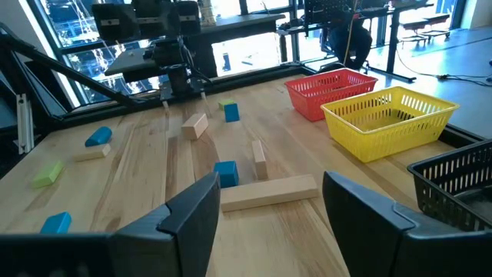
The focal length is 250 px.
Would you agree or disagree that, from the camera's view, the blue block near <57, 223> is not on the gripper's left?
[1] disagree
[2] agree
1
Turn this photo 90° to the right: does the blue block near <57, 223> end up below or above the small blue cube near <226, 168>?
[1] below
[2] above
2
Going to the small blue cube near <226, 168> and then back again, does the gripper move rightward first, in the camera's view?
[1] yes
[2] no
2
